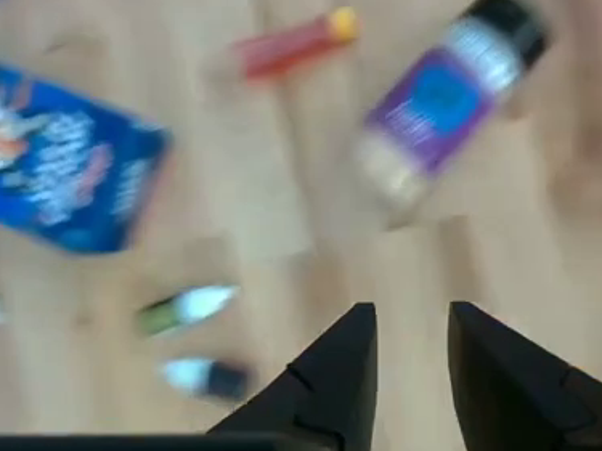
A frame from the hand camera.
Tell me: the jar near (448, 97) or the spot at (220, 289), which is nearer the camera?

the jar near (448, 97)

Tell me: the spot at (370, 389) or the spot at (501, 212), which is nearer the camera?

the spot at (370, 389)

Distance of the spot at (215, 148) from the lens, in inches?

approx. 11.8 inches

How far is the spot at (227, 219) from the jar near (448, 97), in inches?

approx. 5.4 inches

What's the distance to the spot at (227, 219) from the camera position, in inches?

approx. 11.8 inches

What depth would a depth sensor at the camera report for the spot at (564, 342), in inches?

approx. 10.5 inches

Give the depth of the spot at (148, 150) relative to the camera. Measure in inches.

approx. 11.1 inches

